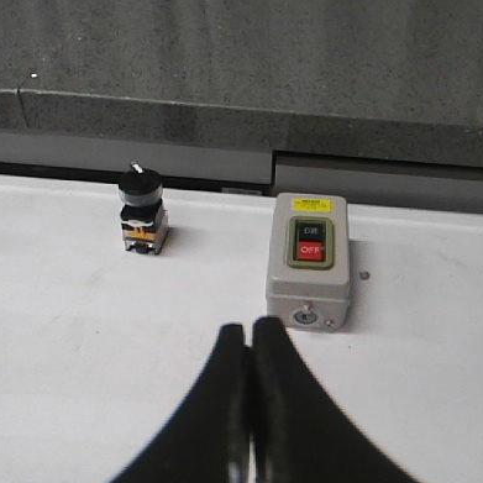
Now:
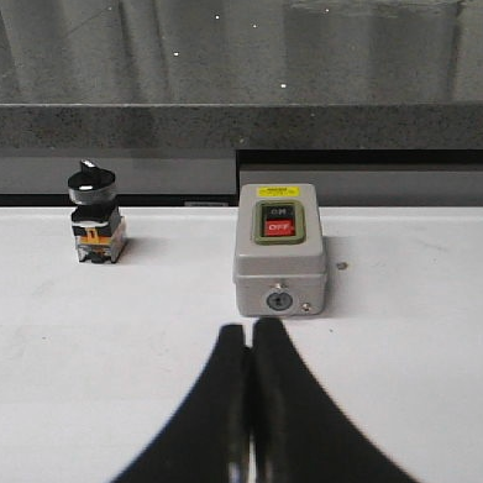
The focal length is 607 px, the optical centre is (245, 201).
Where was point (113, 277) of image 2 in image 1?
[156, 269]
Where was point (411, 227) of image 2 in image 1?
[433, 235]
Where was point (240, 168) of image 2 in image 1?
[276, 161]
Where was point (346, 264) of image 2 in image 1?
[369, 274]
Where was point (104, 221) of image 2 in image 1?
[150, 221]
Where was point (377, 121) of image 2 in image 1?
[412, 137]
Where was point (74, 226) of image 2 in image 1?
[123, 223]
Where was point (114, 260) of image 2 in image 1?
[157, 251]
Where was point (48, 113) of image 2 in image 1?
[99, 104]
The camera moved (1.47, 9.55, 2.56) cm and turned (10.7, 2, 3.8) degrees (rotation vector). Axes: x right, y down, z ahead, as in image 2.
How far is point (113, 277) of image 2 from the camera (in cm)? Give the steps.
Match in image 1: (156, 269)
Lens distortion: small
Without the rotation = (156, 269) rotated by (-10.7, -2, -3.8) degrees = (139, 395)
Disparity in y = 395 - 277 = 118 px
Pixels from centre = 395 - 201 = 194 px
Depth = (focal length * move down - pixels from centre * move ahead) / disparity = (607 * 9.55 - 194 * 2.56) / 118 = (5796.85 - 496.64) / 118 = 5300.21 / 118 = 44.9 cm
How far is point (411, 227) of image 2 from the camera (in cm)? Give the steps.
Match in image 1: (433, 235)
Lens distortion: small
Without the rotation = (433, 235) rotated by (-10.7, -2, -3.8) degrees = (420, 338)
Disparity in y = 338 - 227 = 111 px
Pixels from centre = 338 - 201 = 137 px
Depth = (focal length * move down - pixels from centre * move ahead) / disparity = (607 * 9.55 - 137 * 2.56) / 111 = (5796.85 - 350.72) / 111 = 5446.13 / 111 = 49.1 cm
